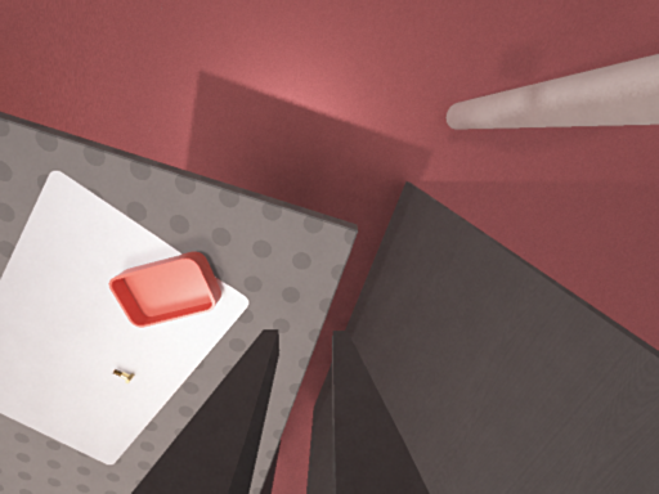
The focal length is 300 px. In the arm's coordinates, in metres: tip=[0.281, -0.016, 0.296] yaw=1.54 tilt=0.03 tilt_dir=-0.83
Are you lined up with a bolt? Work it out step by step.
Bolt: pixel (124, 376)
Spot straight below the gripper: (323, 221)
Error right in the picture ~ -0.286 m
Error up in the picture ~ -0.237 m
Picture right, in the arm's axes = (cos(yaw), sin(yaw)) = (cos(1.54), sin(1.54)) = (0.031, 1.000)
Picture up, in the arm's axes = (-sin(yaw), cos(yaw)) = (-1.000, 0.031)
Move = error right * picture right + error up * picture up = -0.286 * (0.031, 1.000) + (-0.237) * (-1.000, 0.031) = (0.228, -0.293) m
Target = tip + move = (0.281, -0.016) + (0.228, -0.293) = (0.509, -0.309) m
Length of the move = sqrt(0.228**2 + (-0.293)**2) = 0.371 m
Lined up (within 0.02 m)? 0.371 >= 0.02, so no
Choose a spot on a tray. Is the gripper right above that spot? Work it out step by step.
Tray: pixel (166, 290)
Spot straight below the gripper: (323, 221)
Error right in the picture ~ -0.202 m
Error up in the picture ~ -0.096 m
Picture right, in the arm's axes = (cos(yaw), sin(yaw)) = (cos(1.54), sin(1.54)) = (0.031, 1.000)
Picture up, in the arm's axes = (-sin(yaw), cos(yaw)) = (-1.000, 0.031)
Move = error right * picture right + error up * picture up = -0.202 * (0.031, 1.000) + (-0.096) * (-1.000, 0.031) = (0.090, -0.205) m
Target = tip + move = (0.281, -0.016) + (0.090, -0.205) = (0.371, -0.221) m
Length of the move = sqrt(0.090**2 + (-0.205)**2) = 0.224 m
Lined up (within 0.02 m)? 0.224 >= 0.02, so no
